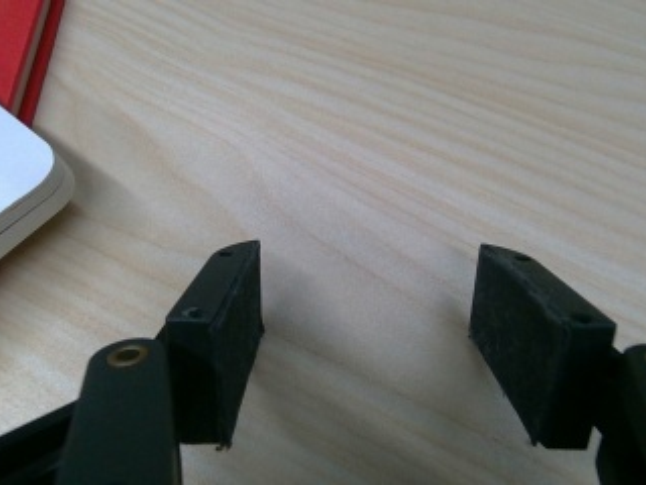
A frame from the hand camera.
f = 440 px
(1) How far is pixel (542, 162) from me, looking through this camera?
a. 3.3 centimetres
b. 8.3 centimetres
c. 5.2 centimetres
d. 13.2 centimetres
Solution: d. 13.2 centimetres
(2) How far is pixel (122, 459) from me, looking through this camera?
a. 3.0 centimetres
b. 6.5 centimetres
c. 2.1 centimetres
d. 4.4 centimetres
Solution: d. 4.4 centimetres
(3) How far is pixel (596, 205) from me, looking through this camera?
a. 21.3 centimetres
b. 12.6 centimetres
Solution: b. 12.6 centimetres
(4) How far is pixel (614, 285) from me, looking through this camera?
a. 11.5 centimetres
b. 38.4 centimetres
c. 6.3 centimetres
d. 21.0 centimetres
Solution: a. 11.5 centimetres
(5) How far is pixel (336, 338) from me, looking through this camera?
a. 5.7 centimetres
b. 10.8 centimetres
c. 3.0 centimetres
Solution: b. 10.8 centimetres
(6) How far is pixel (404, 77) from me, looking through this camera?
a. 14.8 centimetres
b. 10.4 centimetres
Solution: a. 14.8 centimetres
